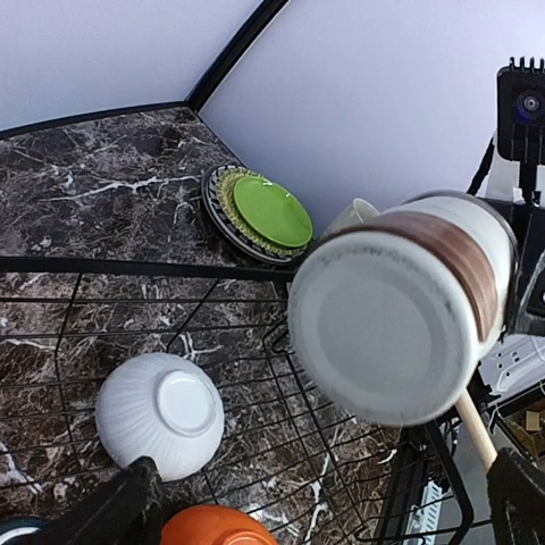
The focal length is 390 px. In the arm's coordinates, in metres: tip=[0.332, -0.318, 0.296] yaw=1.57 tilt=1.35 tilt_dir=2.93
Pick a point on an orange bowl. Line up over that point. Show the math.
Orange bowl: pixel (199, 525)
Going straight down, the gripper lands at: (96, 535)
Gap right in the image ≈ 0.067 m
Gap up in the image ≈ 0.025 m
Image right, in the arm's axes = (cos(yaw), sin(yaw)) = (cos(1.57), sin(1.57)) = (0.001, 1.000)
Image up, in the arm's axes = (-sin(yaw), cos(yaw)) = (-1.000, 0.001)
Move = gap right × image right + gap up × image up = 0.067 × (0.001, 1.000) + 0.025 × (-1.000, 0.001) = (-0.025, 0.067) m
New position = tip + move = (0.332, -0.318) + (-0.025, 0.067) = (0.307, -0.251) m
Length of the move = √((-0.025)² + 0.067²) = 0.072 m
Lined up before moving (within 0.02 m)? 0.072 ≥ 0.02, so no
